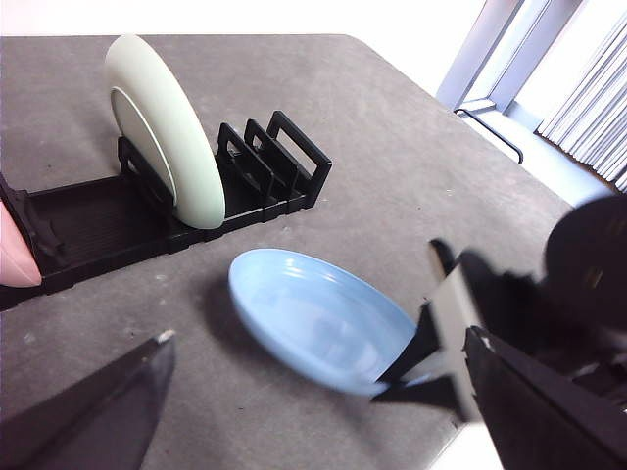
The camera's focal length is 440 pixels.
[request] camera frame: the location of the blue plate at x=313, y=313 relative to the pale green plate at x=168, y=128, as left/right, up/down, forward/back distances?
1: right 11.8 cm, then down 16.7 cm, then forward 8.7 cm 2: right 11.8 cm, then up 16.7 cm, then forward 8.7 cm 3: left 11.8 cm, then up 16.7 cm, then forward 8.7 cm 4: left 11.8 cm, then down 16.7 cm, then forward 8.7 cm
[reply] 1
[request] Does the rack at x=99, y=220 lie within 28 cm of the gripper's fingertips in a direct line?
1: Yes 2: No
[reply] 2
